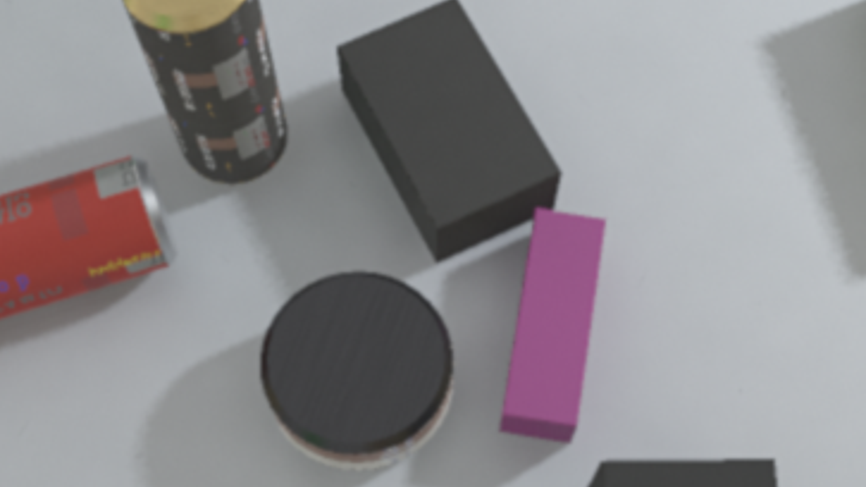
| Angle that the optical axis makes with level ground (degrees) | 65 deg |
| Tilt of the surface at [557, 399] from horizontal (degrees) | 0 deg |
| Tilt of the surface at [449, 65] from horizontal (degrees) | 0 deg |
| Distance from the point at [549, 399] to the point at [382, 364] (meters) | 0.074m |
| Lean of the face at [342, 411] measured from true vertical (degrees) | 90 deg |
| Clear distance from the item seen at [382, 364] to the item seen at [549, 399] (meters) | 0.024m |
